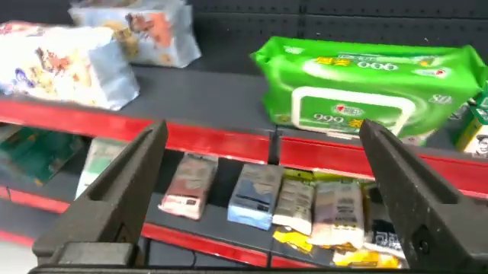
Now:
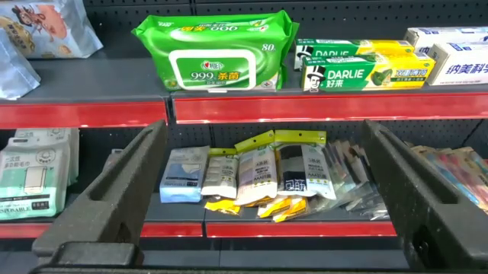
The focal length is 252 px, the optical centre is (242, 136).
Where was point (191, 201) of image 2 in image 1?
[258, 226]
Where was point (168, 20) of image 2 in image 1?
[295, 44]
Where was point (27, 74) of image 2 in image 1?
[129, 84]
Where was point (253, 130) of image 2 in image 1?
hidden
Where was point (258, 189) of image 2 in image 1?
[340, 232]
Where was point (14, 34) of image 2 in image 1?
[122, 40]
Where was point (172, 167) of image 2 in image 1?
[244, 184]
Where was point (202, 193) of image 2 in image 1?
[273, 221]
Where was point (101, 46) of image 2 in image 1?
[199, 55]
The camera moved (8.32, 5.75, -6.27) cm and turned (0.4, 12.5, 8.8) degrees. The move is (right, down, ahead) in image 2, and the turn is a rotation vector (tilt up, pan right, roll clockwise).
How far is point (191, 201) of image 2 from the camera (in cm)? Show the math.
Same point in image 1: (258, 226)
Lens distortion: small
Without the rotation = (258, 226) rotated by (-0.4, -12.5, -8.8) degrees = (217, 229)
Disparity in y = 229 - 201 = 28 px
Pixels from centre = 229 - 136 = 93 px
Depth = (focal length * move down - pixels from centre * move ahead) / disparity = (252 * 5.75 - 93 * (-6.27)) / 28 = (1449 - (-583.11)) / 28 = 2032.11 / 28 = 72.6 cm
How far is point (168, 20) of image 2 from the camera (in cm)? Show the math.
Same point in image 1: (295, 44)
Lens distortion: small
Without the rotation = (295, 44) rotated by (-0.4, -12.5, -8.8) degrees = (225, 45)
Disparity in x = 225 - 168 = 57 px
Pixels from centre = 225 - 242 = -17 px
Depth = (focal length * move right - pixels from centre * move ahead) / disparity = (252 * 8.32 - (-17) * (-6.27)) / 57 = (2096.64 - 106.59) / 57 = 1990.05 / 57 = 34.9 cm
